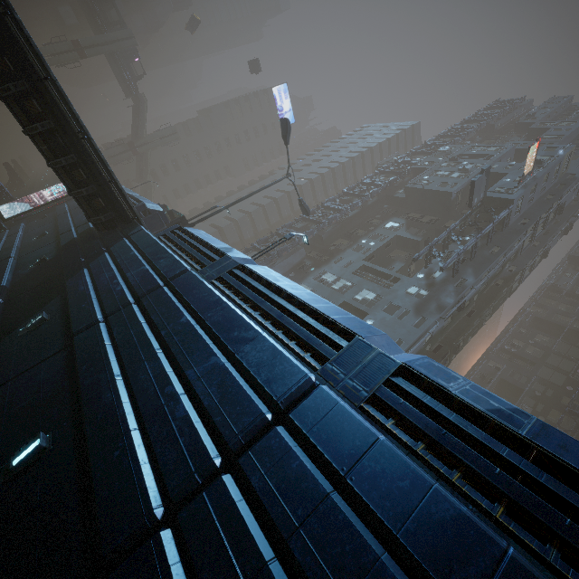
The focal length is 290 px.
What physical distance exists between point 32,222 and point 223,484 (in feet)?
90.7

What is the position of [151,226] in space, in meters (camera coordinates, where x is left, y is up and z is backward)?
(9.20, 4.19, -19.30)

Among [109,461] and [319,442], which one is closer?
[319,442]

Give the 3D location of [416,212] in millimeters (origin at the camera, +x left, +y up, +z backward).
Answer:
(-16163, 9836, -36812)

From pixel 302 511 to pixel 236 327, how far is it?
12.0ft

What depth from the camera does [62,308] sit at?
9.62 m

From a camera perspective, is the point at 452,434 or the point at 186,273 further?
the point at 186,273

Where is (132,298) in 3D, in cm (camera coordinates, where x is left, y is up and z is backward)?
(470, -28, -867)

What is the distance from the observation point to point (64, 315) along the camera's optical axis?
9250mm

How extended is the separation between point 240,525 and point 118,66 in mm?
65839

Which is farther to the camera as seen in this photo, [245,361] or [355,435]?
[245,361]

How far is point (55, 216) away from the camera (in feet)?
71.2

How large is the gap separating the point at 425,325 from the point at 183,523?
22.6 m

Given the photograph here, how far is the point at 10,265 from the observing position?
1448cm

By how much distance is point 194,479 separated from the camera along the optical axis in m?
4.07

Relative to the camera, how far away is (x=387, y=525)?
124 inches

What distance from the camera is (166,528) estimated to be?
3740 mm

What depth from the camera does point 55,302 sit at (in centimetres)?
1015

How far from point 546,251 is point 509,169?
39.5 ft

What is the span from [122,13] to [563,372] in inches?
3877

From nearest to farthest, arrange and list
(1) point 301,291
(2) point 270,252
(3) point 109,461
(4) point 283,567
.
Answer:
(4) point 283,567
(3) point 109,461
(1) point 301,291
(2) point 270,252

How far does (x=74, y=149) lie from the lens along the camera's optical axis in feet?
41.0

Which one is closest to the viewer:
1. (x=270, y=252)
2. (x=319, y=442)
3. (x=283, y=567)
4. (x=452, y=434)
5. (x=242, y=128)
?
(x=283, y=567)
